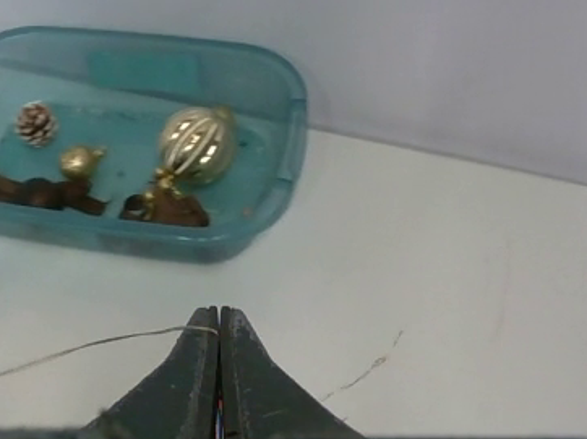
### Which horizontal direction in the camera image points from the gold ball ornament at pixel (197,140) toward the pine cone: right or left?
left

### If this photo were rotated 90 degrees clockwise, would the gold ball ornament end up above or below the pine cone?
below

